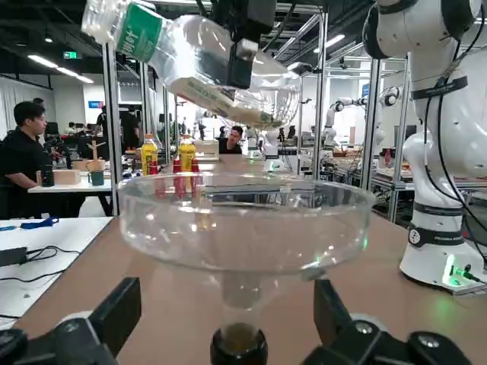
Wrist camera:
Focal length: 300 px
Question: where's the funnel near (243,220) from the tool tip, lateral vertical and depth
Report lengths in m.
Answer: right: 0.009 / up: 0.045 / back: 0.046

